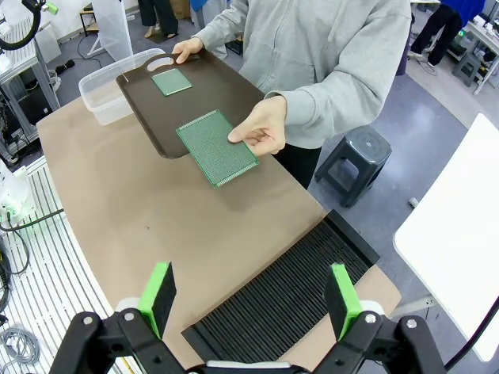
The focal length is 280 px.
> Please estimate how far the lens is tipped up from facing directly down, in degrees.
31°
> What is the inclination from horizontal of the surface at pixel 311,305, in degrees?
1°
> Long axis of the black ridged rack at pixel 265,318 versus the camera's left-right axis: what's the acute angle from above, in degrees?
40°
